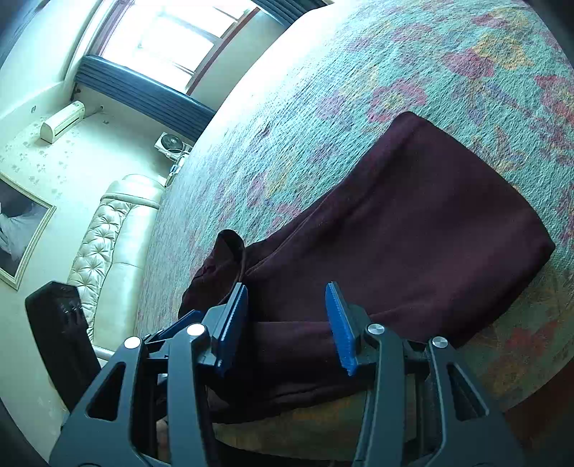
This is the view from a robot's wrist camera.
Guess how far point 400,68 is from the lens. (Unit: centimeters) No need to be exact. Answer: Its depth is about 18 cm.
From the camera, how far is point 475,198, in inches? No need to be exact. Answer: Depth: 4 in.
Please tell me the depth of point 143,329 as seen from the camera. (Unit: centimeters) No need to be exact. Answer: 77 cm or so.
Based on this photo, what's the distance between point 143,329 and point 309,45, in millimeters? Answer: ~1260 mm
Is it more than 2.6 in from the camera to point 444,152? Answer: yes
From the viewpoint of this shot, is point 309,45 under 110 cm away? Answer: yes
